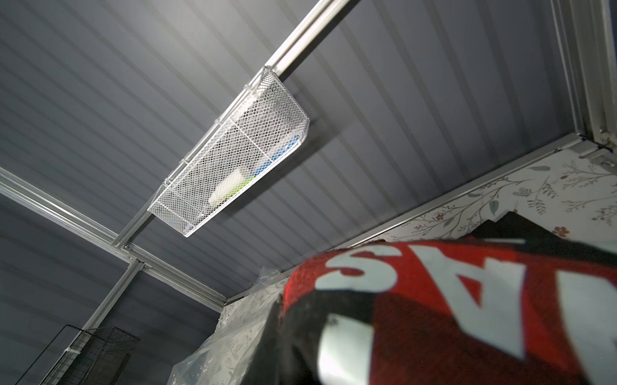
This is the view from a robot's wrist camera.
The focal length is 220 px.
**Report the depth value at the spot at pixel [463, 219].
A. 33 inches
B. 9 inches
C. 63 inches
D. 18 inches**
D

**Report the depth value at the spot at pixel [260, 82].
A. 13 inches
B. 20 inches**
A

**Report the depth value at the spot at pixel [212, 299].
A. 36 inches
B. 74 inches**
A

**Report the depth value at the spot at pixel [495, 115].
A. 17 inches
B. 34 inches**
A

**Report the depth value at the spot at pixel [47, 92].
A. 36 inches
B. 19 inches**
B

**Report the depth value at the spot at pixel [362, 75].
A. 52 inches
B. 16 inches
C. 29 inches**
B

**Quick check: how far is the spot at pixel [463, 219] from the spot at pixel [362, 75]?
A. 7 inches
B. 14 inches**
B

